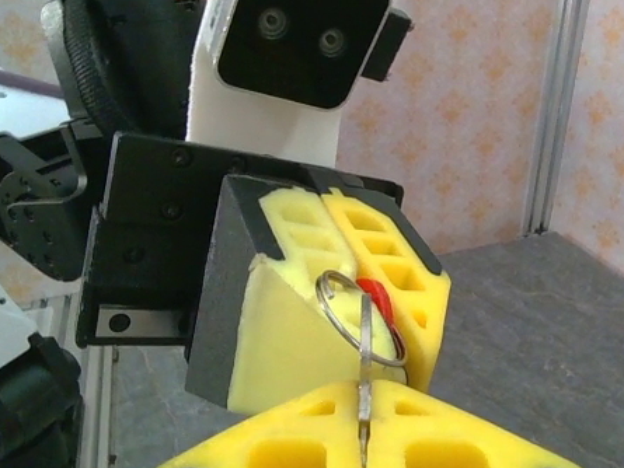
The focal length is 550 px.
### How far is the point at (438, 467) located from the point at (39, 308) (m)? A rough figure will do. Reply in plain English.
Roughly 0.79 m.

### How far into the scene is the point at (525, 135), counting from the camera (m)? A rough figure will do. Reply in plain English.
It's about 0.89 m away.

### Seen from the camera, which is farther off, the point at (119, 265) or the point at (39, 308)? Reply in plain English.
The more distant is the point at (39, 308).

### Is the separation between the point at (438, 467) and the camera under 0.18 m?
Yes

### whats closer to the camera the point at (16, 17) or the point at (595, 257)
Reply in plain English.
The point at (16, 17), it seems.

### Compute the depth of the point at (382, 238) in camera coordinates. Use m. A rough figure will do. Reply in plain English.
Around 0.14 m.

